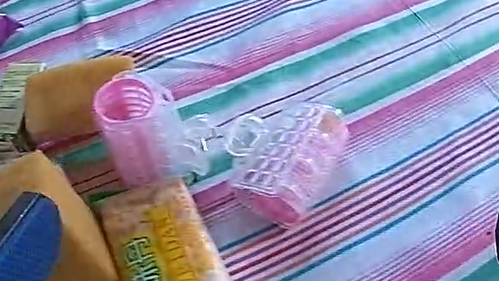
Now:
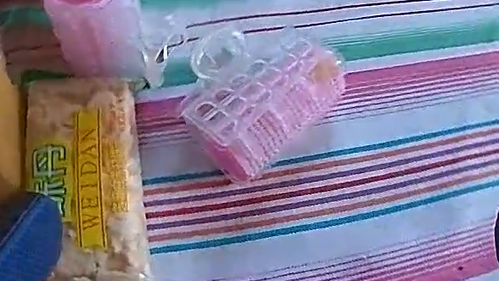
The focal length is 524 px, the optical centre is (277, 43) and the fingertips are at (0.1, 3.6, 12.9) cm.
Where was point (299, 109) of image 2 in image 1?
[321, 155]
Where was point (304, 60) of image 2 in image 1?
[311, 118]
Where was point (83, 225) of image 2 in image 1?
out of view
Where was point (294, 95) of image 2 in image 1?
[313, 145]
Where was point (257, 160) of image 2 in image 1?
[302, 199]
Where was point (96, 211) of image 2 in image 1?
[189, 275]
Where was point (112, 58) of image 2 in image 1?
[163, 162]
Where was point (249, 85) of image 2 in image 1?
[276, 149]
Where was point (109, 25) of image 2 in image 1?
[158, 131]
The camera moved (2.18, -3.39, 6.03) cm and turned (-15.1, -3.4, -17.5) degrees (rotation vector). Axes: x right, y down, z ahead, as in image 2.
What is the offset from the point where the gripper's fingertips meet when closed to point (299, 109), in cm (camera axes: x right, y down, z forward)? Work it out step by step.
Same point in image 1: (321, 155)
Lens distortion: small
Without the rotation = (321, 155) rotated by (15.1, 3.4, 17.5) degrees = (336, 30)
Parallax in y = 30 − 109 = -79 px
Pixels from centre = 30 − 43 = -13 px
Depth = (focal length × move down − pixels from centre × move ahead) ÷ parallax = (524 × (-3.39) − (-13) × 6.03) ÷ (-79) = (-1776.36 − (-78.39)) ÷ (-79) = -1697.97 ÷ (-79) = 21.5 cm
Right of the camera = (x − centre x) × depth ÷ focal length = (299 − 277) × 21.5 ÷ 524 = 0.9 cm
Down from the camera = (y − centre y) × depth ÷ focal length = (109 − 43) × 21.5 ÷ 524 = 2.7 cm
Offset = (right, down, depth) − fingertips = (0.9, 2.7, 21.5) − (0.1, 3.6, 12.9) = (0.8, -0.9, 8.6) cm
Between the fingers? no
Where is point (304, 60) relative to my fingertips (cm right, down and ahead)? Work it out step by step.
Same point in image 1: (311, 118)
Lens distortion: small
Without the rotation = (311, 118) rotated by (15.1, 3.4, 17.5) degrees = (339, -7)
Parallax in y = -7 − 60 = -67 px
Pixels from centre = -7 − 43 = -50 px
Depth = (focal length × move down − pixels from centre × move ahead) ÷ parallax = (524 × (-3.39) − (-50) × 6.03) ÷ (-67) = (-1776.36 − (-301.5)) ÷ (-67) = -1474.86 ÷ (-67) = 22.0 cm
Right of the camera = (x − centre x) × depth ÷ focal length = (304 − 277) × 22.0 ÷ 524 = 1.1 cm
Down from the camera = (y − centre y) × depth ÷ focal length = (60 − 43) × 22.0 ÷ 524 = 0.7 cm
Offset = (right, down, depth) − fingertips = (1.1, 0.7, 22.0) − (0.1, 3.6, 12.9) = (1.0, -2.9, 9.1) cm
Between the fingers? no
